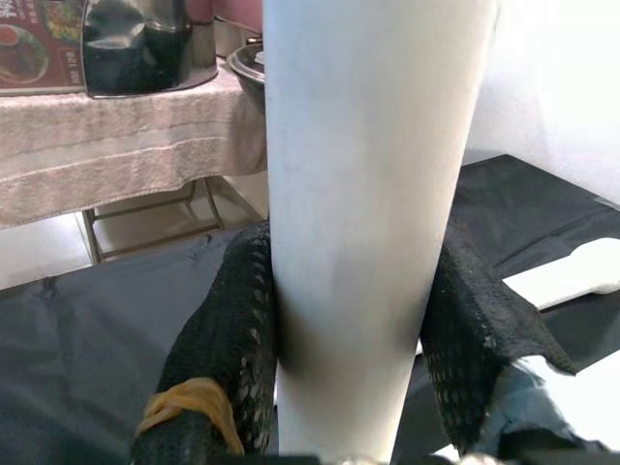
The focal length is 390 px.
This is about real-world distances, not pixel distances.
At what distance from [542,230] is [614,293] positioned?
0.11m

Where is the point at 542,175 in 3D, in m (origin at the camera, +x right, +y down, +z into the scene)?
(0.380, -0.086, 0.629)

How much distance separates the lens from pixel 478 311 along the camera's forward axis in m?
0.06

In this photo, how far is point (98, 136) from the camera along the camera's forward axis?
2.267ft

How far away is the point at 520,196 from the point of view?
0.56 meters

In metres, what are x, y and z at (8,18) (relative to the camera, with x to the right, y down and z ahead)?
(-0.439, -0.306, 0.566)

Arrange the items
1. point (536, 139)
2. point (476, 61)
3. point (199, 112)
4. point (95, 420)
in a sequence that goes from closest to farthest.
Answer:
point (476, 61) → point (95, 420) → point (536, 139) → point (199, 112)

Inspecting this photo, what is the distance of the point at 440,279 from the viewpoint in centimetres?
7.1

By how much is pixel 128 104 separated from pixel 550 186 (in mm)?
721

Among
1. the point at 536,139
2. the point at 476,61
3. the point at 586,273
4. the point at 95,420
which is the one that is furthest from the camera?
the point at 536,139

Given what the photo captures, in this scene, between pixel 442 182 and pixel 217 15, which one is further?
pixel 217 15

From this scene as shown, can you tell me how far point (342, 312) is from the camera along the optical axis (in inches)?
2.67

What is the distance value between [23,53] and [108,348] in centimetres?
56.2

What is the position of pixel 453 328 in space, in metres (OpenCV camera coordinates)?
(0.024, 0.017, 0.065)

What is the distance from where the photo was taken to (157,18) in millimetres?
681

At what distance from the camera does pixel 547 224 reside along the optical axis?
49.5cm

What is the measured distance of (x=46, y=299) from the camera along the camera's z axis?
31.3 cm

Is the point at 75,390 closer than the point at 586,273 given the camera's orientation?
Yes

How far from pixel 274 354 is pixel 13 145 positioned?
0.74 metres

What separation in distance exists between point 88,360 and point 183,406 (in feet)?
0.86

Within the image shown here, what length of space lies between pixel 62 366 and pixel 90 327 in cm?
3.6

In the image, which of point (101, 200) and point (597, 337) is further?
point (101, 200)

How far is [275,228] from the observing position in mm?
70
